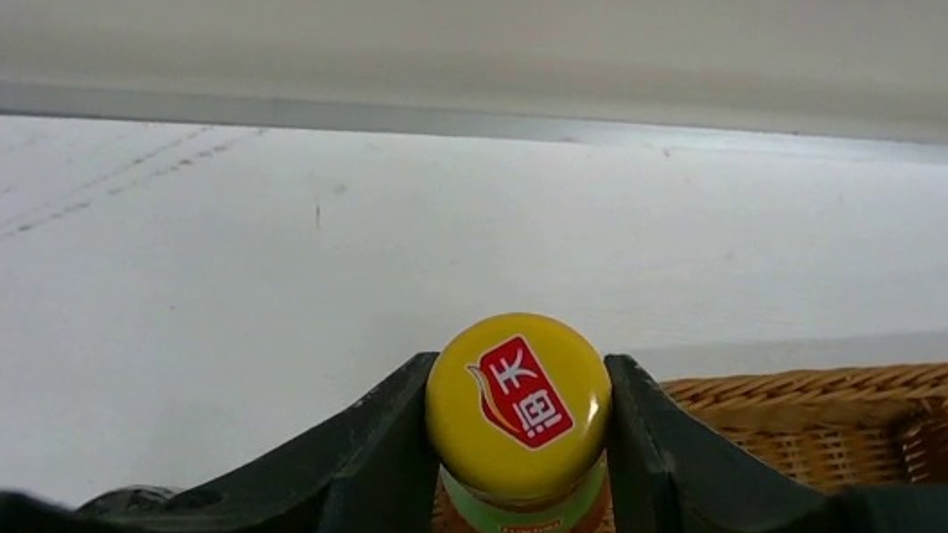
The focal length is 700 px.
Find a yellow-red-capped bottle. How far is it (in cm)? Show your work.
Location: (519, 386)
Edges: (431, 440), (602, 440)
Apparent span = 602 - 431 = 171 px
Real span ≈ 2.9 cm
Depth = focal length · real span / apparent span = 700 · 2.9 / 171 = 11.9 cm
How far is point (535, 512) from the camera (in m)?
0.128
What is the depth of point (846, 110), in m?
0.489
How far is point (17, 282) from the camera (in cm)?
40.5
